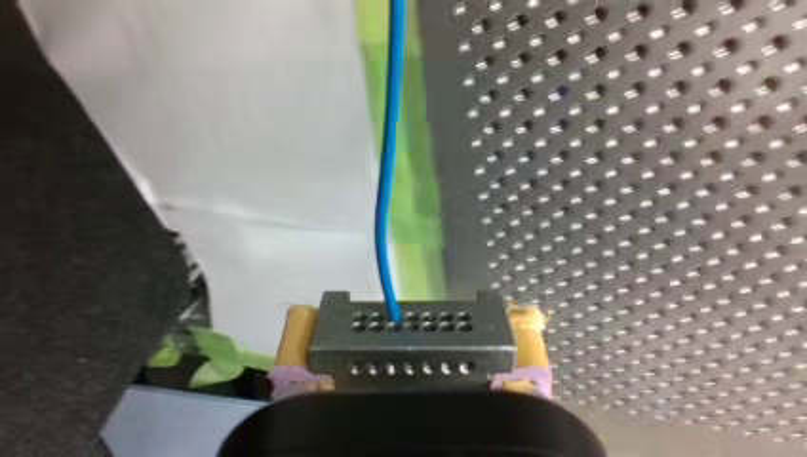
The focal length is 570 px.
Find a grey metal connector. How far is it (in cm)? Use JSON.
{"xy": [410, 349], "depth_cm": 11.3}
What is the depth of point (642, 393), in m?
0.441
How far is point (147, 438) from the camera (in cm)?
72.8
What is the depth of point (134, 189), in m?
0.571
